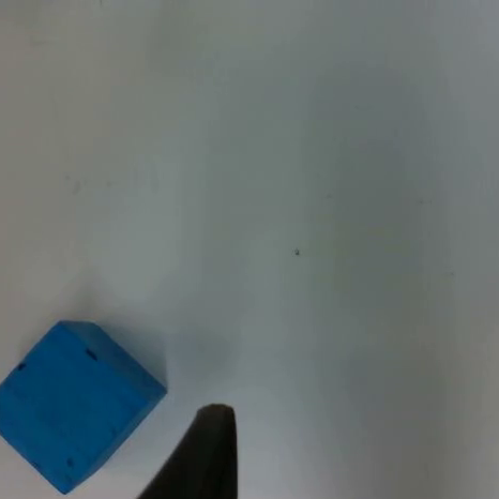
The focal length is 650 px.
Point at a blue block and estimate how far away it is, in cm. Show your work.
Position in the image: (77, 395)
Edges: (22, 455), (120, 348)
Size in pixels = sqrt((120 - 22)**2 + (455 - 348)**2) = 145 px
Real size ~ 6.1 cm
Depth = focal length * real size / size in pixels = 650 * 6.1 / 145 = 27.3 cm
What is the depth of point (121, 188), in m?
0.32
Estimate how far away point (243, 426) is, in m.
0.30
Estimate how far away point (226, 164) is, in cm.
31.9
